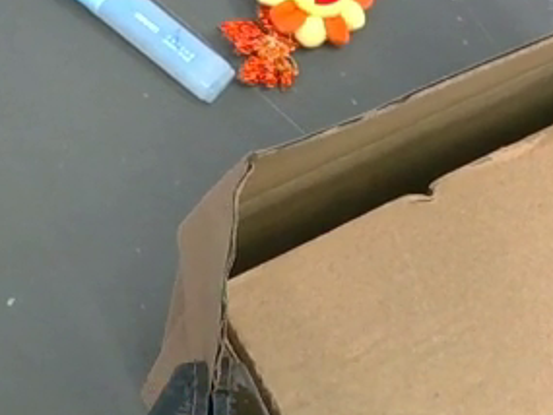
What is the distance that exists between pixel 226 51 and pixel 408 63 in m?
0.099

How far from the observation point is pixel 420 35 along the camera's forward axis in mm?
429

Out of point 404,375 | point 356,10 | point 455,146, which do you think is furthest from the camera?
point 356,10

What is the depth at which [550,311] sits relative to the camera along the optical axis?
0.169m

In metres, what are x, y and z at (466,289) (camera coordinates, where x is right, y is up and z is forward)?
(0.041, -0.018, 0.167)

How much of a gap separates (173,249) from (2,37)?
138 mm

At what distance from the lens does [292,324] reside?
0.515 feet

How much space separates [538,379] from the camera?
162 millimetres

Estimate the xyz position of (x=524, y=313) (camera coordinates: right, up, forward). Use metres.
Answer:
(0.053, -0.023, 0.167)

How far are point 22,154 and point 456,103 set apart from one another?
0.241 metres

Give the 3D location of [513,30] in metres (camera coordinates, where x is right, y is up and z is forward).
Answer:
(0.130, 0.097, 0.444)

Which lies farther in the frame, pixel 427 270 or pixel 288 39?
pixel 288 39

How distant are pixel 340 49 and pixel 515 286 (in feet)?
0.874

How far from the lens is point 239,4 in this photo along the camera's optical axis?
16.21 inches

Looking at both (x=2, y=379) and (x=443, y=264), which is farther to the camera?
(x=2, y=379)

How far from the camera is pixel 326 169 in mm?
171

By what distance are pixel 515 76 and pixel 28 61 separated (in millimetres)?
264

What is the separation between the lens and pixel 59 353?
1.082ft

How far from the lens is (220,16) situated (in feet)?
1.335

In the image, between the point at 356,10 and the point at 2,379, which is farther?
the point at 356,10

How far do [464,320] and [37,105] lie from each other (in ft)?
0.881

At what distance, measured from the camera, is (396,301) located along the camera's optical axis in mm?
163

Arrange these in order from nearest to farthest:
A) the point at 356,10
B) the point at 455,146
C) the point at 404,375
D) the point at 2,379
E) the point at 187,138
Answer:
the point at 404,375
the point at 455,146
the point at 2,379
the point at 187,138
the point at 356,10
